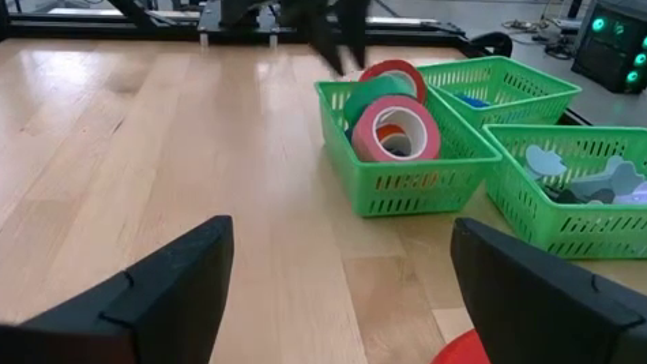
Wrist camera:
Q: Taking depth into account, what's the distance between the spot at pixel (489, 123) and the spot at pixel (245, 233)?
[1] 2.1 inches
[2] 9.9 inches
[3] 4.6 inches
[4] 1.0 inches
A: 2
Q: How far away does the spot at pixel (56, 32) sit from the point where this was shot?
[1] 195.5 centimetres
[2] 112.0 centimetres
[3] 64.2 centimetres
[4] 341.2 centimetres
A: 3
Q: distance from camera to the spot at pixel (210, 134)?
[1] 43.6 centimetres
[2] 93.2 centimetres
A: 1
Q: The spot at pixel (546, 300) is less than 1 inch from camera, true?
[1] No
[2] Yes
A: 1
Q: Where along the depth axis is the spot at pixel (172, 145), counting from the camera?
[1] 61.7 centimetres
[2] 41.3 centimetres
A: 2
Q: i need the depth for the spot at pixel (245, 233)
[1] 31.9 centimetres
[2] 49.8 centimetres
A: 1
